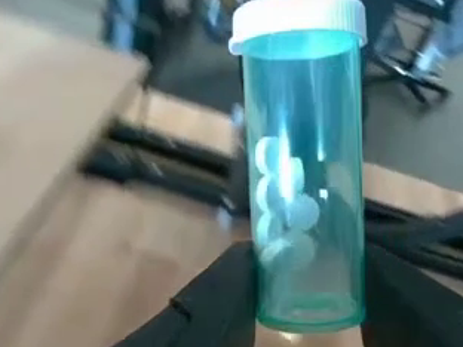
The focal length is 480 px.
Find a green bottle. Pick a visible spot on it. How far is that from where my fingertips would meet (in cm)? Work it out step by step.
Where the fingertips would meet: at (314, 267), depth ≈ 11.0 cm
Green bottle: at (303, 180), depth ≈ 9.7 cm
Ahead = object depth - fingertip depth = 9.7 - 11.0 = -1.3 cm
Right of the fingertips ≈ -0.3 cm
Down from the fingertips ≈ -2.0 cm
Distance = √(ahead² + right² + down²) = √((-1.3)² + (-0.3)² + (-2.0)²) = 2.4 cm
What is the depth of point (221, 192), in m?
0.52
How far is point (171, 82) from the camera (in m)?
2.20
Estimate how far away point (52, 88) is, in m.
0.35
